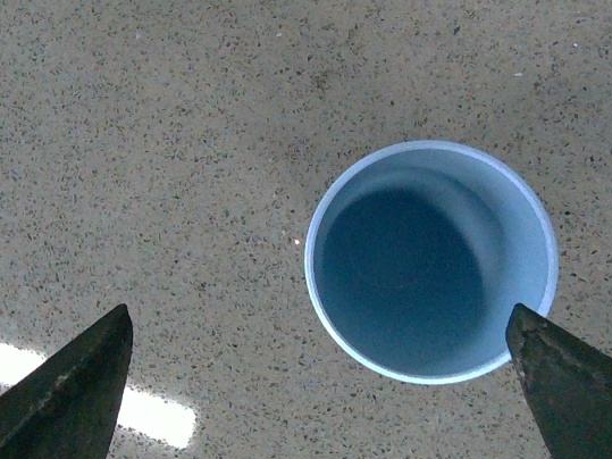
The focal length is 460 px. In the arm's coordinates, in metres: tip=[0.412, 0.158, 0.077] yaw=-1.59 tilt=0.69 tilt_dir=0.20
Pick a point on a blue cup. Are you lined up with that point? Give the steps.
Blue cup: pixel (429, 238)
Where the gripper would land if lowered straight down: (321, 311)
Error right in the picture: about 0.051 m
Error up in the picture: about 0.035 m
Picture right, in the arm's axes = (cos(yaw), sin(yaw)) = (cos(-1.59), sin(-1.59)) = (-0.019, -1.000)
Picture up, in the arm's axes = (-sin(yaw), cos(yaw)) = (1.000, -0.019)
Move = error right * picture right + error up * picture up = 0.051 * (-0.019, -1.000) + 0.035 * (1.000, -0.019) = (0.034, -0.052) m
Goal = tip + move = (0.412, 0.158) + (0.034, -0.052) = (0.446, 0.106) m
Length of the move = sqrt(0.034^2 + (-0.052)^2) = 0.062 m
Lined up (within 0.02 m)? 0.062 >= 0.02, so no
